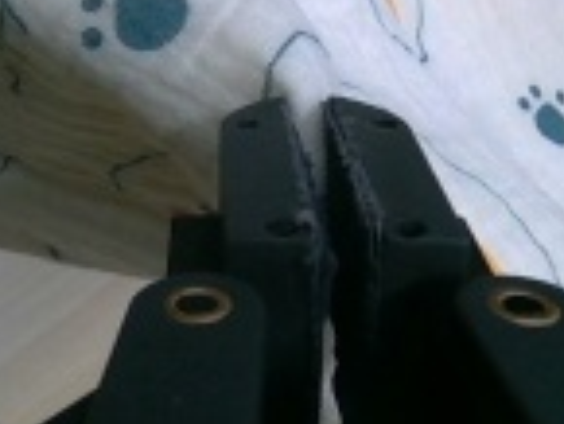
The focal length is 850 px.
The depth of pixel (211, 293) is 0.073 m.
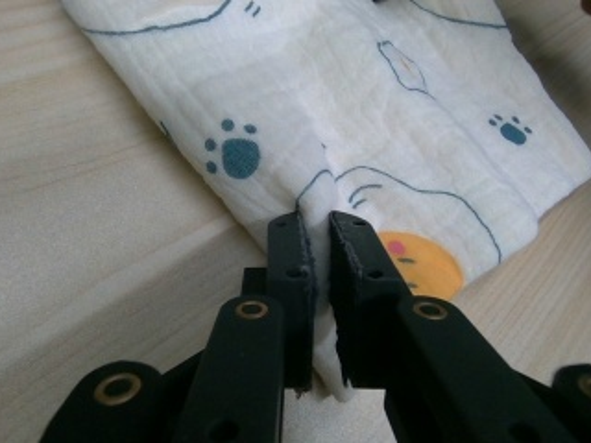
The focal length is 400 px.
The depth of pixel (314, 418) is 0.098 m.
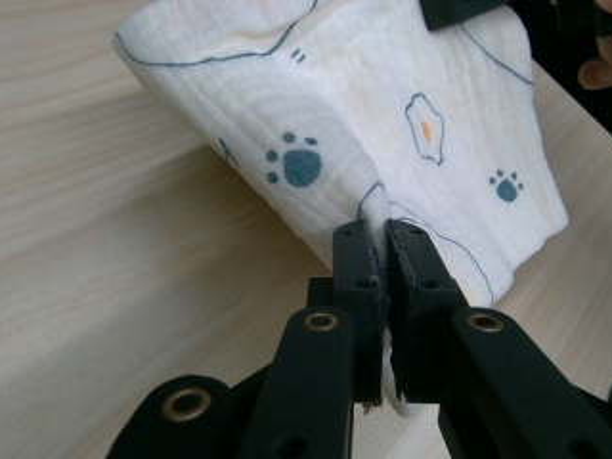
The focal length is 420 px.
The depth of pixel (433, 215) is 0.160 m.
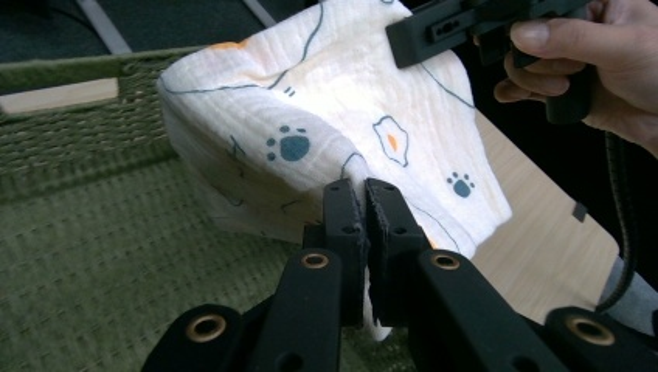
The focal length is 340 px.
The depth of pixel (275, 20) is 1.782 m.
